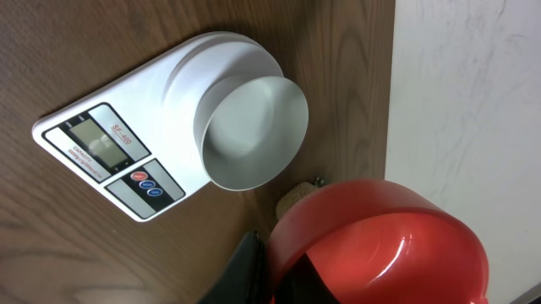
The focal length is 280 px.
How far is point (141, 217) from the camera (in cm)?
30.8
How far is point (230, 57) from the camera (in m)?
0.249
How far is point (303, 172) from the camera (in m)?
0.486
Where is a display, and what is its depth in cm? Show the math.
Pixel: (87, 131)
Edge pixels: (78, 124), (118, 163)
Apparent size = sqrt((118 - 78)^2 + (163 - 124)^2) = 56 px
Physical size ≈ 4.9 cm
Distance = focal length * physical size / apparent size = 280 * 4.9 / 56 = 24.5 cm
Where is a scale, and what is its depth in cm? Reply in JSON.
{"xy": [119, 135], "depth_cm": 24.3}
